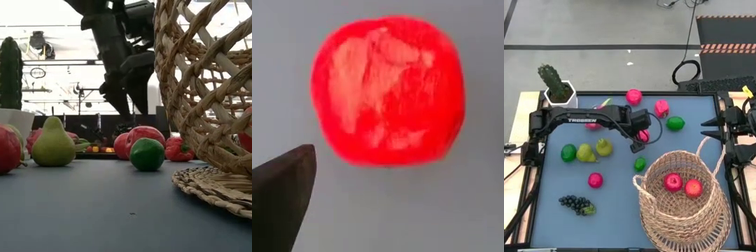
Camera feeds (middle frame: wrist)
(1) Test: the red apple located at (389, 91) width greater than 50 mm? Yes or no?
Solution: yes
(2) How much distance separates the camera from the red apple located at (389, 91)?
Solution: The red apple located at (389, 91) appears at a camera distance of 12.5 cm.
